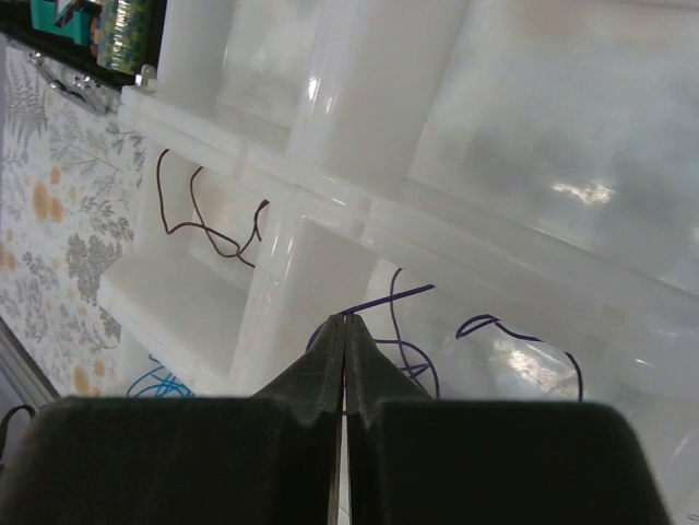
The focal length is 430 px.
Could you estimate how far the spot at pixel <481, 120> is from the camera?
[1] 11.1 centimetres
[2] 5.9 centimetres
[3] 39.2 centimetres
[4] 20.9 centimetres
Answer: [4]
What distance is there between the spot at pixel <484, 65> and the spot at pixel <481, 120>? (Unit: cm)
Answer: 2.6 centimetres
From where this photo was taken, how far away is the spot at pixel <484, 65>?
[1] 33.1 centimetres
[2] 20.4 centimetres
Answer: [2]
